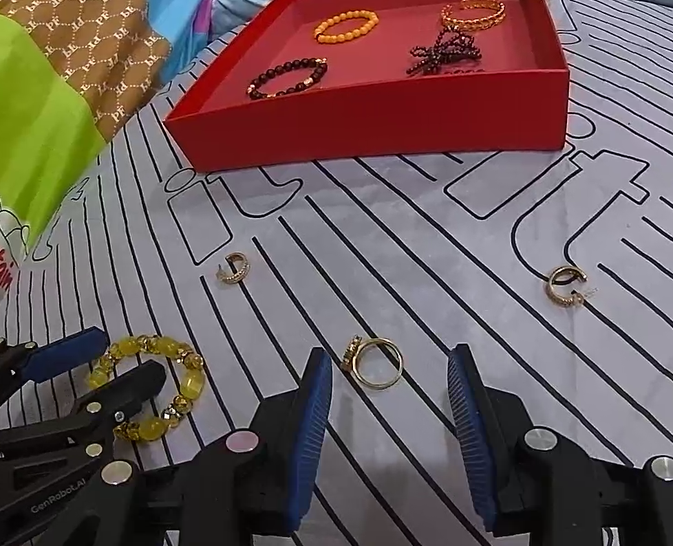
Determine whether pixel (415, 289) is positioned at a distance of less than 300 millimeters from the camera.
Yes

how far between pixel (493, 243) and pixel (216, 321)
Best guess: 139 millimeters.

Give me the depth of pixel (301, 458).
Roughly 82 millimeters from the viewpoint.

Hey, which is nearer the camera, pixel (493, 243) or pixel (194, 89)?
Pixel (493, 243) is closest.

160 millimeters — is pixel (216, 321) closer than that to the camera?
No

Give the range difference of pixel (467, 274) relative to pixel (566, 388).
About 41 millimeters.

Distance, pixel (194, 89) to pixel (415, 289)?
Best guess: 213 millimeters.

